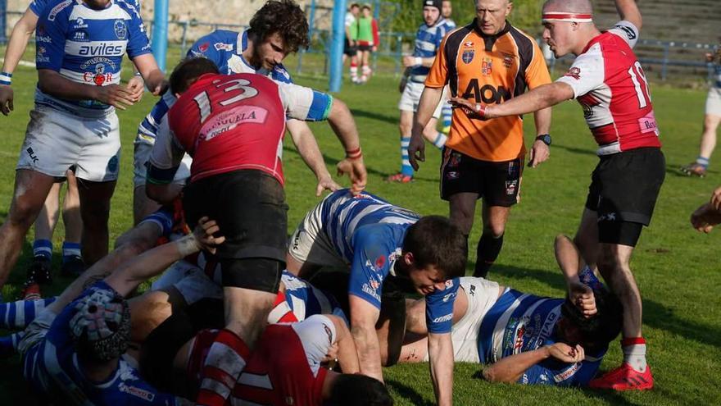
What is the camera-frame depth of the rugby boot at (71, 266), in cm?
1283.8
